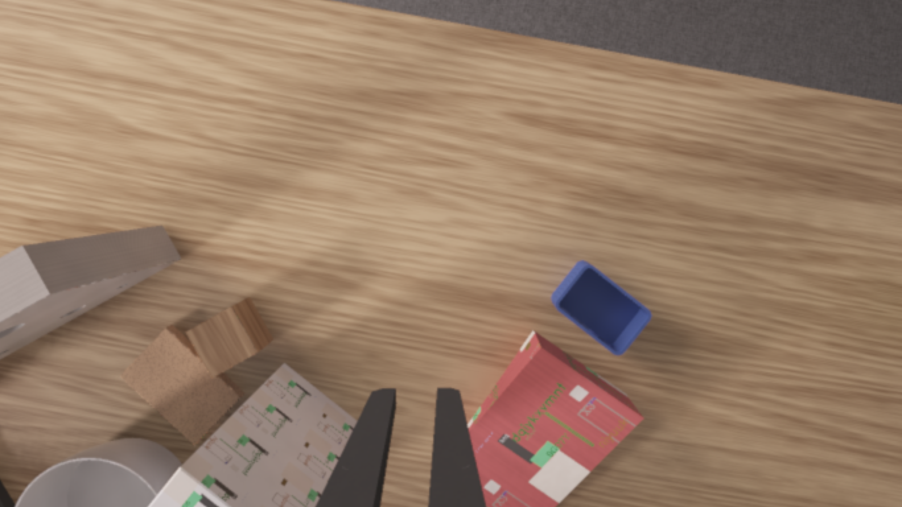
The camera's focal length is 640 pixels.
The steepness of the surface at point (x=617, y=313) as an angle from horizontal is 0°.
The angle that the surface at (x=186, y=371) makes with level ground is 0°.
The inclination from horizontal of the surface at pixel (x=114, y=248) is 90°.
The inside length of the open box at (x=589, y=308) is 0.061 meters.
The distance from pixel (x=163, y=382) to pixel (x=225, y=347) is 0.075 meters.
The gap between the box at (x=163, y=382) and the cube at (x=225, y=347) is 0.009 meters.
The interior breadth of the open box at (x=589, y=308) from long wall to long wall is 0.039 meters.
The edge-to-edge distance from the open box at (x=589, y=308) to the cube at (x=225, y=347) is 0.226 meters.
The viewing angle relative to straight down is 7°.
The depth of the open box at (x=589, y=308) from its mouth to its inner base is 0.025 meters.
